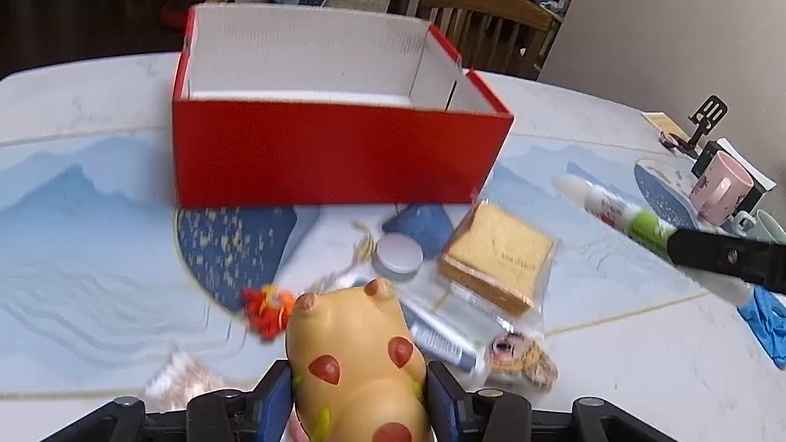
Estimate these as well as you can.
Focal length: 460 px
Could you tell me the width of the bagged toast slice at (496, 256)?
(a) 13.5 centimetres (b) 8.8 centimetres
b
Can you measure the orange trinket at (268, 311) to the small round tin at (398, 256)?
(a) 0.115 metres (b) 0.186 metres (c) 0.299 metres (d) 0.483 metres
a
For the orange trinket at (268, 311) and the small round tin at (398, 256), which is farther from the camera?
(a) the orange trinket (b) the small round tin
b
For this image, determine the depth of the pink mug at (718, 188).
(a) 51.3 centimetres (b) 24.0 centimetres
a
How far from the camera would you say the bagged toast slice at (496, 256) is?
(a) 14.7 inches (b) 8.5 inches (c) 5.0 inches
a
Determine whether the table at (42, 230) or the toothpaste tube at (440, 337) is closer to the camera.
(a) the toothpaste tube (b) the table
a
